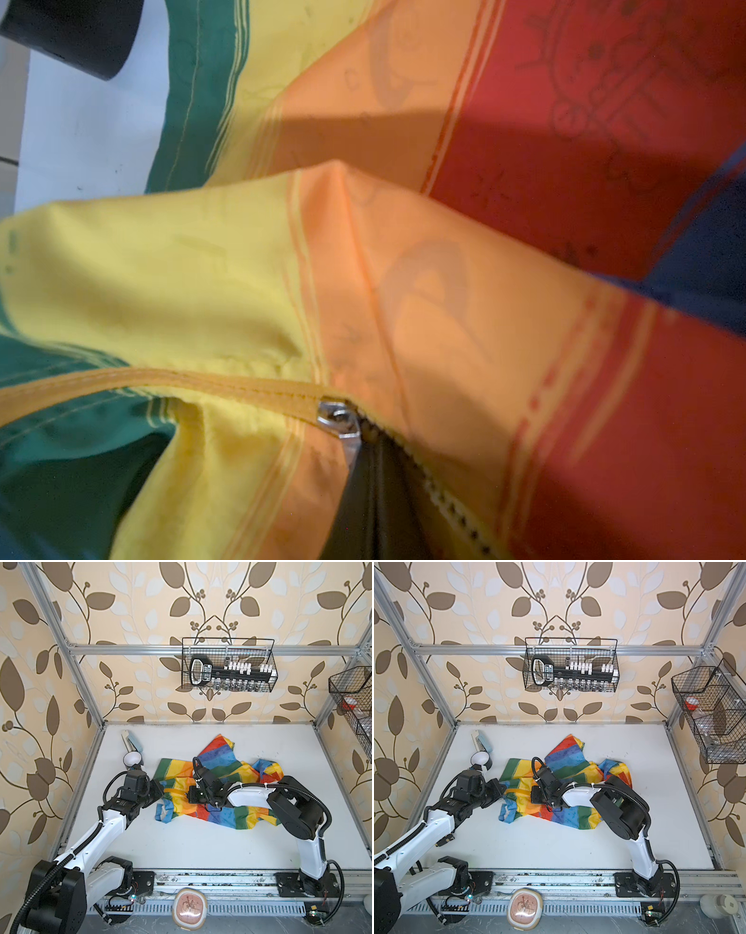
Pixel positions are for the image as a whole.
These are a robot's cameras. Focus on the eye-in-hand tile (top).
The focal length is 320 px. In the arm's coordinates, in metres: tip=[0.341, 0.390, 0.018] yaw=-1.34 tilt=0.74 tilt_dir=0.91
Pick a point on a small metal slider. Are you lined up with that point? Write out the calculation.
Small metal slider: at (337, 417)
Going straight down, the gripper lands at: (386, 445)
Gap right in the picture ~ -0.009 m
Gap up in the picture ~ 0.011 m
Picture right, in the arm's axes = (cos(yaw), sin(yaw)) = (cos(-1.34), sin(-1.34)) = (0.229, -0.973)
Picture up, in the arm's axes = (-sin(yaw), cos(yaw)) = (0.973, 0.229)
Move = gap right * picture right + gap up * picture up = -0.009 * (0.229, -0.973) + 0.011 * (0.973, 0.229) = (0.009, 0.011) m
Goal = tip + move = (0.341, 0.390) + (0.009, 0.011) = (0.350, 0.401) m
Distance to move = sqrt(0.009**2 + 0.011**2) = 0.014 m
Lined up (within 0.02 m)? 0.014 < 0.02, so yes
